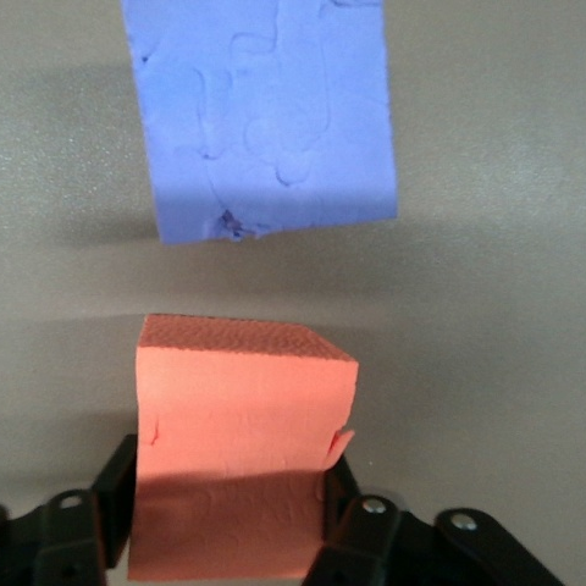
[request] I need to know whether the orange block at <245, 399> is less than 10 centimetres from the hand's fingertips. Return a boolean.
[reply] true
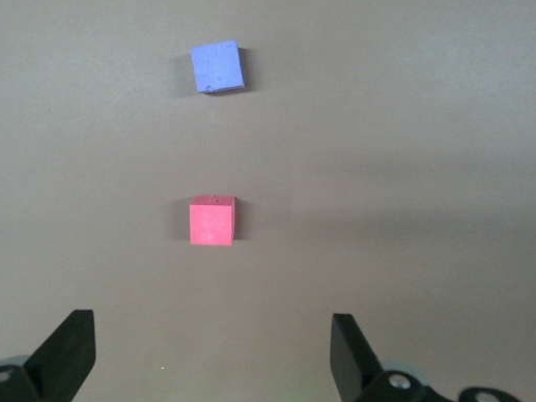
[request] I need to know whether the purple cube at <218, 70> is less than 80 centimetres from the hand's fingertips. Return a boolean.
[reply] true
